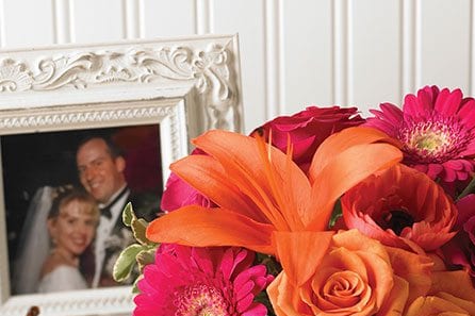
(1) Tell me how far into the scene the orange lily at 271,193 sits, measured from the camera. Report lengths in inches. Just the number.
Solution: 36.9
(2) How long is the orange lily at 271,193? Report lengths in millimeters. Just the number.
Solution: 150
